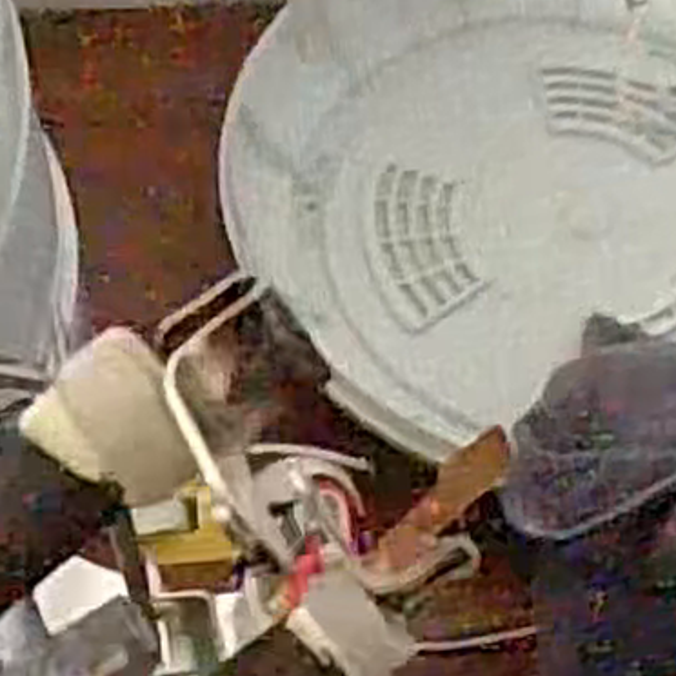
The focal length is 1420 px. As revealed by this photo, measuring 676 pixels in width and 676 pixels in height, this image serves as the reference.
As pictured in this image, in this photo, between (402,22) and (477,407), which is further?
(402,22)

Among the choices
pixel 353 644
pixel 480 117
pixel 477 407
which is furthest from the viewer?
pixel 480 117

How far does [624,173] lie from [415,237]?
7.0 centimetres

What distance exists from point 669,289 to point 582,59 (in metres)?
0.09

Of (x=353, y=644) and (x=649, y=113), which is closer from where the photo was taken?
(x=353, y=644)

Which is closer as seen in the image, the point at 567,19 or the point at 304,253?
the point at 304,253

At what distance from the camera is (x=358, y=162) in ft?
1.40

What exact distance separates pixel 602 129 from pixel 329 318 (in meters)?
0.11

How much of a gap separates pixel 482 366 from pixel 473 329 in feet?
0.04

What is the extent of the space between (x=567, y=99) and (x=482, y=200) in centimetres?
5.0

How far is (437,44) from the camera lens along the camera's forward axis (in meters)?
0.45

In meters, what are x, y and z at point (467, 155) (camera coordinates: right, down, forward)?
(0.040, -0.056, 0.431)

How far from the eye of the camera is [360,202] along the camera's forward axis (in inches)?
16.52

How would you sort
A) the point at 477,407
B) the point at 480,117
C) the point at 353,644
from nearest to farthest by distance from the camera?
the point at 353,644
the point at 477,407
the point at 480,117

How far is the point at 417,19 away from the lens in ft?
1.49

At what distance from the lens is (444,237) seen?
0.41 m

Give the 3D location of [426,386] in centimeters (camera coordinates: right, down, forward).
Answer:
(2.5, 1.3, 39.5)

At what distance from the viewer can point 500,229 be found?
41.7 cm

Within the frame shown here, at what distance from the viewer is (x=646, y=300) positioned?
40.7cm

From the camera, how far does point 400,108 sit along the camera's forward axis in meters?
0.44

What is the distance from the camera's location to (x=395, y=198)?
420 millimetres

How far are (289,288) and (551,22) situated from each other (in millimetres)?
133

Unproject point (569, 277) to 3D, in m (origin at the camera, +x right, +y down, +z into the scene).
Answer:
(0.068, -0.018, 0.412)
